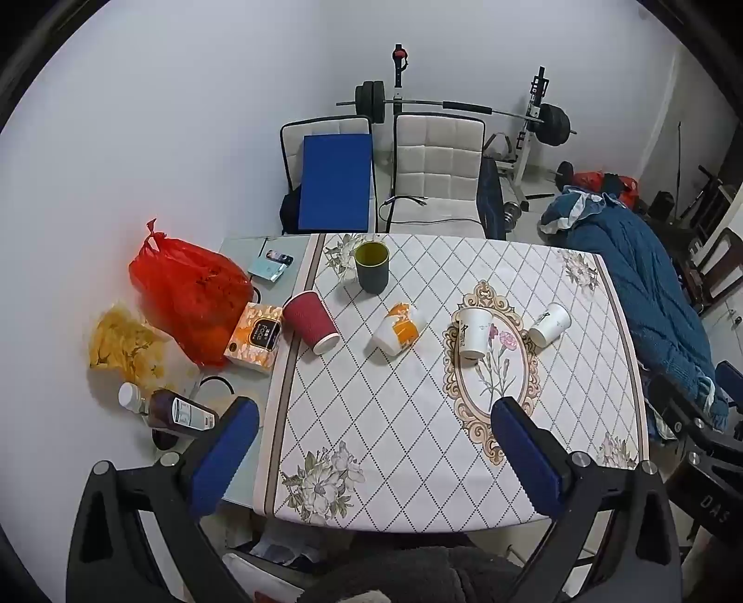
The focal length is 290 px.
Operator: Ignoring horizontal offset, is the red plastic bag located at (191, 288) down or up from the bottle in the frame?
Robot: Up.
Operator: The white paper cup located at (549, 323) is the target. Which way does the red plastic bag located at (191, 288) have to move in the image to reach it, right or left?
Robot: Right.
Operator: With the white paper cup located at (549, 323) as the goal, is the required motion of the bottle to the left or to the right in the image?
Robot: Right.
